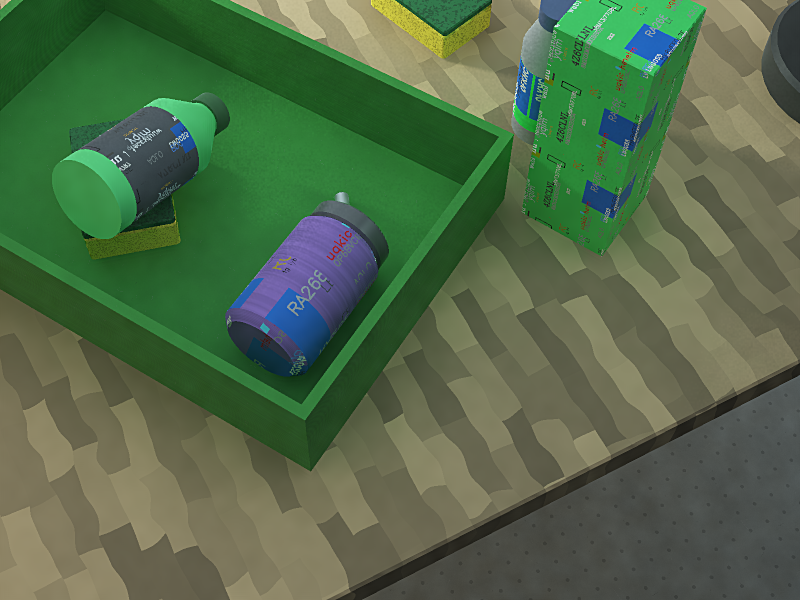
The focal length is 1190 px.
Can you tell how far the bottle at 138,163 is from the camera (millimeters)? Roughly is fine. 772 millimetres
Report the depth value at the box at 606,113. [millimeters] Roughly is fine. 747 millimetres
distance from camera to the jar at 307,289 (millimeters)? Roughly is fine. 764 millimetres
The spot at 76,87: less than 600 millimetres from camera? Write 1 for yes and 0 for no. 0
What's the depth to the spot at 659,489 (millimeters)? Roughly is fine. 1452 millimetres
